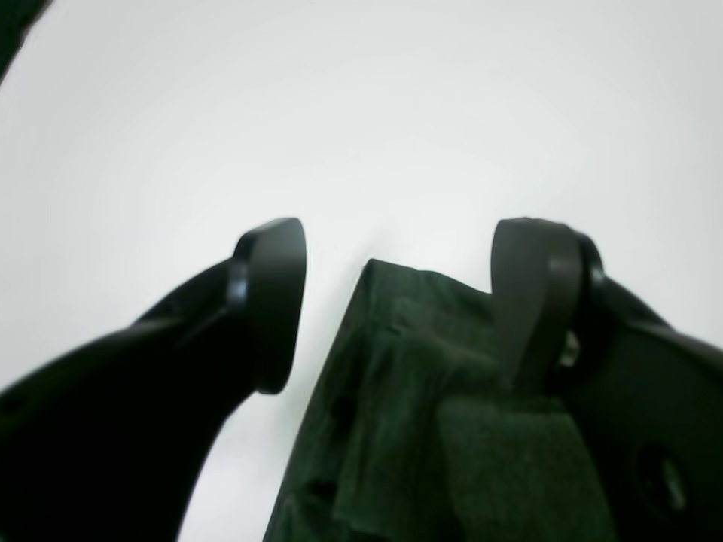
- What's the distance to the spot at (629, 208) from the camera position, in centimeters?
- 20.4 cm
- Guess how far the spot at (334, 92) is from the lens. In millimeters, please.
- 215 mm
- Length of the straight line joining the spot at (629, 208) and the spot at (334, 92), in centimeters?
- 16.8 cm
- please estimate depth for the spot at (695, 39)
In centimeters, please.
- 24.3 cm
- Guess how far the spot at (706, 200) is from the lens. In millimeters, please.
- 208 mm
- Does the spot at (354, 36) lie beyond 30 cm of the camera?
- no
